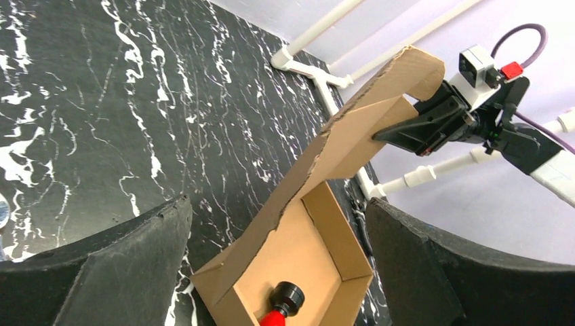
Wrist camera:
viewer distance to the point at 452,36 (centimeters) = 82
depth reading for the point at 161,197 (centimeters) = 33
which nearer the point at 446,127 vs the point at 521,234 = point at 446,127
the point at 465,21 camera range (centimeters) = 80
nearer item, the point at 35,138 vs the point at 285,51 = point at 35,138
